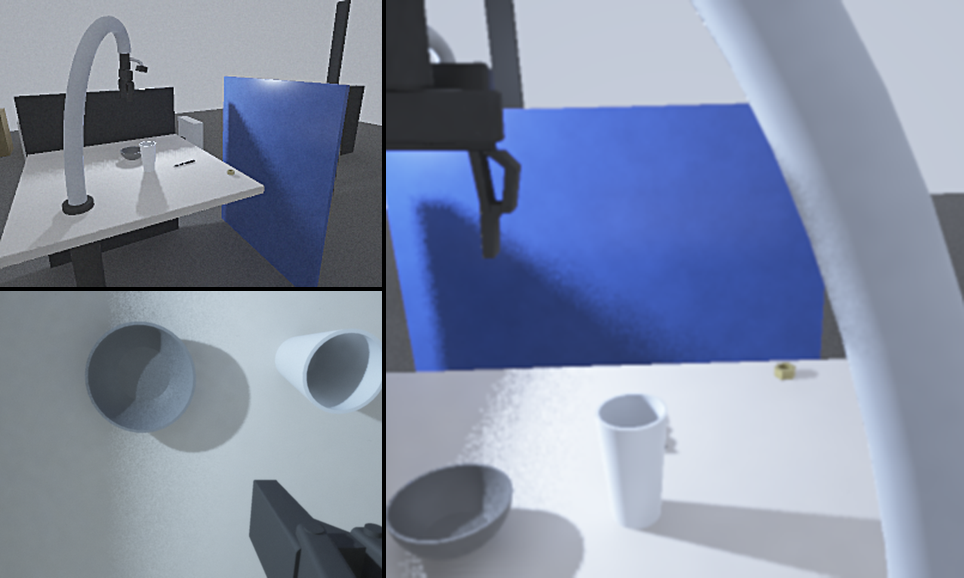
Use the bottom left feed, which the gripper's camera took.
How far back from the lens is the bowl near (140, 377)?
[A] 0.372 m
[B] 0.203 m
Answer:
[A] 0.372 m
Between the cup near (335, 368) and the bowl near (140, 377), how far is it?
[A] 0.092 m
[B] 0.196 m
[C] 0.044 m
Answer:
[B] 0.196 m
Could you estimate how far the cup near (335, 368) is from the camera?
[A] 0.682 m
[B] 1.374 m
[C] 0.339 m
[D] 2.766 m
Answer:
[C] 0.339 m
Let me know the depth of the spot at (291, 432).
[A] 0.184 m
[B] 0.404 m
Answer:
[B] 0.404 m
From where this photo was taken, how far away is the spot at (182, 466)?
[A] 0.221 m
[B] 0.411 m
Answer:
[B] 0.411 m
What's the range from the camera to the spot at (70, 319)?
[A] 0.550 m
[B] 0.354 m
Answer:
[B] 0.354 m
